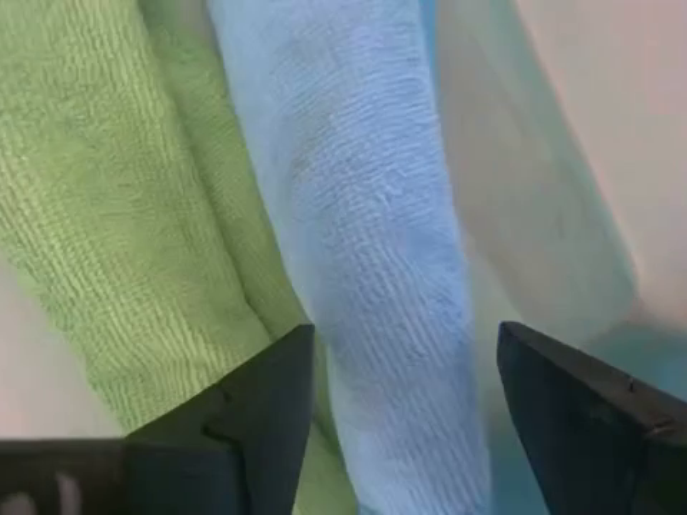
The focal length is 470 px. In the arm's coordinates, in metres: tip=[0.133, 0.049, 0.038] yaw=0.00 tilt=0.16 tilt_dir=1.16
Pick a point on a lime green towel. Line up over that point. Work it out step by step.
Lime green towel: pixel (60, 186)
Where the gripper would land: (401, 331)
Gap right in the picture ≈ -0.085 m
Gap up in the picture ≈ 0.035 m
Picture right, in the arm's axes = (cos(yaw), sin(yaw)) = (cos(0.00), sin(0.00)) = (1.000, 0.000)
Picture up, in the arm's axes = (-sin(yaw), cos(yaw)) = (0.000, 1.000)
Move = gap right * picture right + gap up * picture up = -0.085 * (1.000, 0.000) + 0.035 * (0.000, 1.000) = (-0.085, 0.035) m
New position = tip + move = (0.133, 0.049) + (-0.085, 0.035) = (0.048, 0.084) m
Length of the move = sqrt((-0.085)^2 + 0.035^2) = 0.092 m
Lined up to begin with (within 0.02 m)? 0.092 >= 0.02, so no
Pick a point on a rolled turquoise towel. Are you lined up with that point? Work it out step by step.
Rolled turquoise towel: pixel (362, 215)
Where the gripper would land: (401, 331)
Gap right in the picture ≈ -0.009 m
Gap up in the picture ≈ 0.028 m
Picture right, in the arm's axes = (cos(yaw), sin(yaw)) = (cos(0.00), sin(0.00)) = (1.000, 0.000)
Picture up, in the arm's axes = (-sin(yaw), cos(yaw)) = (0.000, 1.000)
Move = gap right * picture right + gap up * picture up = -0.009 * (1.000, 0.000) + 0.028 * (0.000, 1.000) = (-0.009, 0.028) m
New position = tip + move = (0.133, 0.049) + (-0.009, 0.028) = (0.124, 0.077) m
Length of the move = sqrt((-0.009)^2 + 0.028^2) = 0.029 m
Lined up (within 0.02 m)? 0.029 >= 0.02, so no
